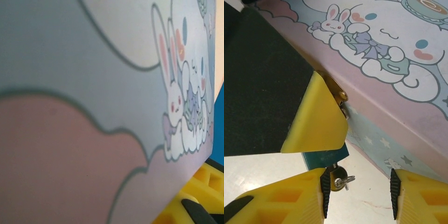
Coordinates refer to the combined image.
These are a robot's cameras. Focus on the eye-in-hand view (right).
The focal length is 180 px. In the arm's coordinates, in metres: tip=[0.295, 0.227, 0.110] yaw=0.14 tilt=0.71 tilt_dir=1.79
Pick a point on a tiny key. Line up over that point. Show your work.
Tiny key: pixel (339, 177)
Where the gripper would land: (366, 167)
Gap right in the image ~ -0.013 m
Gap up in the image ~ -0.002 m
Image right, in the arm's axes = (cos(yaw), sin(yaw)) = (cos(0.14), sin(0.14)) = (0.990, 0.140)
Image up, in the arm's axes = (-sin(yaw), cos(yaw)) = (-0.140, 0.990)
Move = gap right * image right + gap up * image up = -0.013 * (0.990, 0.140) + (-0.002) * (-0.140, 0.990) = (-0.013, -0.004) m
New position = tip + move = (0.295, 0.227) + (-0.013, -0.004) = (0.282, 0.223) m
Distance to move = sqrt((-0.013)**2 + (-0.004)**2) = 0.014 m
Lined up before moving (within 0.02 m)? 0.014 < 0.02, so yes
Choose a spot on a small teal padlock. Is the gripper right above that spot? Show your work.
Small teal padlock: pixel (326, 157)
Where the gripper would land: (366, 167)
Gap right in the image ~ -0.020 m
Gap up in the image ~ 0.010 m
Image right, in the arm's axes = (cos(yaw), sin(yaw)) = (cos(0.14), sin(0.14)) = (0.990, 0.140)
Image up, in the arm's axes = (-sin(yaw), cos(yaw)) = (-0.140, 0.990)
Move = gap right * image right + gap up * image up = -0.020 * (0.990, 0.140) + 0.010 * (-0.140, 0.990) = (-0.021, 0.007) m
New position = tip + move = (0.295, 0.227) + (-0.021, 0.007) = (0.274, 0.234) m
Distance to move = sqrt((-0.021)**2 + 0.007**2) = 0.022 m
Lined up (within 0.02 m)? 0.022 >= 0.02, so no
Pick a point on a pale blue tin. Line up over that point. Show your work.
Pale blue tin: pixel (420, 70)
Where the gripper would land: (366, 167)
Gap right in the image ~ 0.028 m
Gap up in the image ~ 0.048 m
Image right, in the arm's axes = (cos(yaw), sin(yaw)) = (cos(0.14), sin(0.14)) = (0.990, 0.140)
Image up, in the arm's axes = (-sin(yaw), cos(yaw)) = (-0.140, 0.990)
Move = gap right * image right + gap up * image up = 0.028 * (0.990, 0.140) + 0.048 * (-0.140, 0.990) = (0.021, 0.051) m
New position = tip + move = (0.295, 0.227) + (0.021, 0.051) = (0.316, 0.278) m
Distance to move = sqrt(0.021**2 + 0.051**2) = 0.055 m
Lined up before moving (within 0.02 m)? 0.055 >= 0.02, so no
